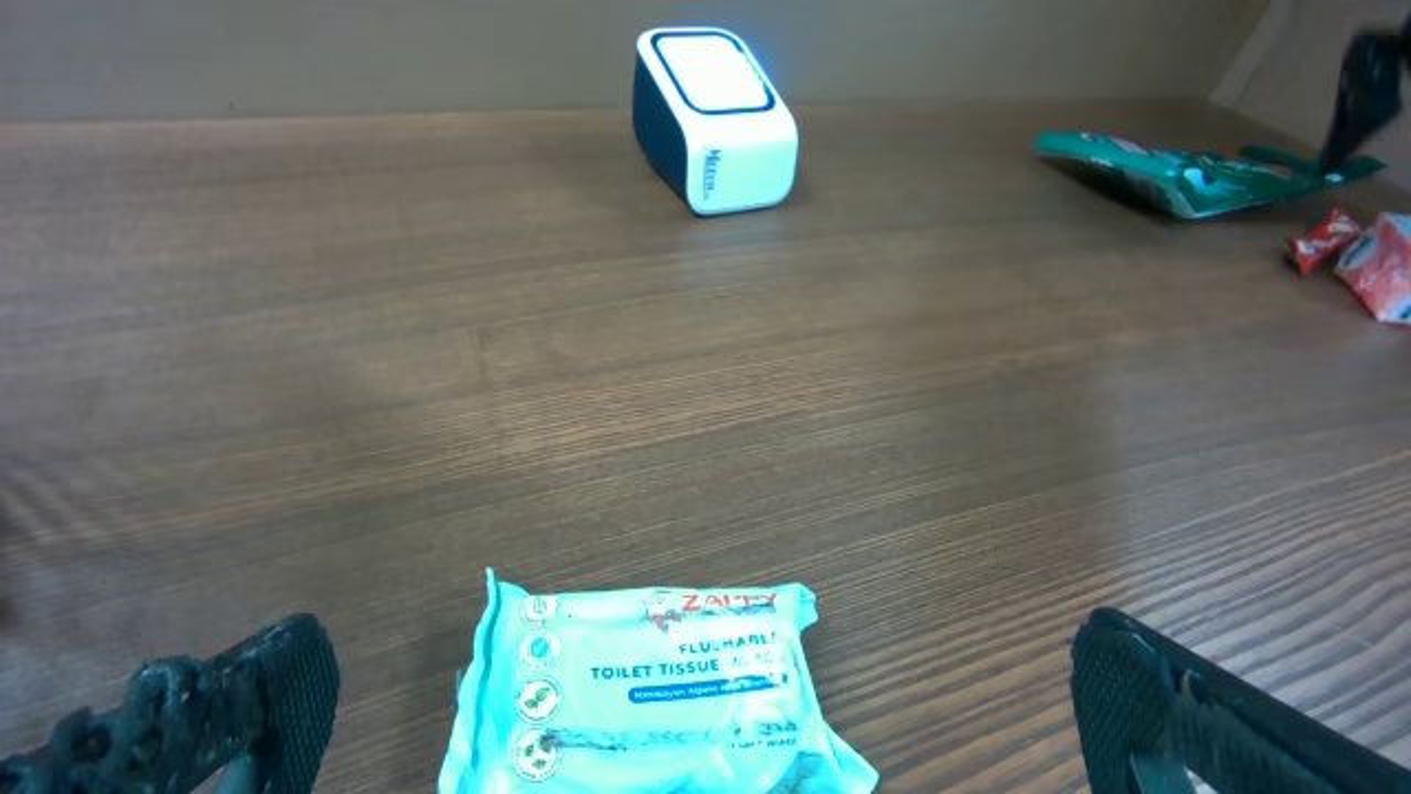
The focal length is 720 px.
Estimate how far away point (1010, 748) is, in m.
0.251
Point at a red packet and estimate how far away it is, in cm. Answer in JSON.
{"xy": [1374, 265], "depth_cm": 53.1}
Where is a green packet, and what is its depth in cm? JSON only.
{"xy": [1193, 184], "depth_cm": 62.2}
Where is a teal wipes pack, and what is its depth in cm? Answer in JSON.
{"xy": [633, 693], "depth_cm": 21.8}
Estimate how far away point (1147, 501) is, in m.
0.352
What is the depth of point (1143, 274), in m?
0.530
